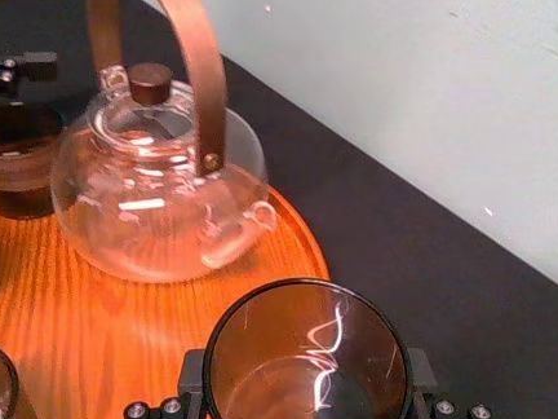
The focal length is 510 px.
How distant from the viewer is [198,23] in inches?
9.78

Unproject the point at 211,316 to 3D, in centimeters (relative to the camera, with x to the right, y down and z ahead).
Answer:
(-4.3, 6.7, 32.0)

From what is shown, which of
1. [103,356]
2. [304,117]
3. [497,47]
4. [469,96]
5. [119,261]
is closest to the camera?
[103,356]

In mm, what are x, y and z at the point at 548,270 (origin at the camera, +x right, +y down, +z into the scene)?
(201, 46, 375)

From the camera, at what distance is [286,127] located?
499mm

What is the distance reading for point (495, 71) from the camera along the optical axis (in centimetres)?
35.2

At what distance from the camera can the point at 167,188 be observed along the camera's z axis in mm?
298

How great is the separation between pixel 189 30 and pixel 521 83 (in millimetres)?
227

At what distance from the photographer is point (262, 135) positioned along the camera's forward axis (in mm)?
484

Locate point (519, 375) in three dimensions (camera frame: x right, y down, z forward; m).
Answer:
(0.147, 0.101, 0.305)

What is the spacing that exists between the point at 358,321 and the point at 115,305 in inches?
7.52

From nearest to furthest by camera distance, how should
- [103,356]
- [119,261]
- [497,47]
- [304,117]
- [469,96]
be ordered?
[103,356], [119,261], [497,47], [469,96], [304,117]

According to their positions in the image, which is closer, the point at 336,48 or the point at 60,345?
the point at 60,345

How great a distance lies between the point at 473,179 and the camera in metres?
0.40

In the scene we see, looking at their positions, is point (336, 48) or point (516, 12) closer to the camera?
point (516, 12)

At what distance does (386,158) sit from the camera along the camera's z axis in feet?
1.52

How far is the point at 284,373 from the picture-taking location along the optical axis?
0.655ft

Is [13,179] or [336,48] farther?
[336,48]

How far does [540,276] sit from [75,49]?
0.53 m

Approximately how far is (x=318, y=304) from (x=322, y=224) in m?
0.21

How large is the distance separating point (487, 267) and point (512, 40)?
159 mm

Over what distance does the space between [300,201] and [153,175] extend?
0.15m

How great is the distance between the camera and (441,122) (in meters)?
0.40
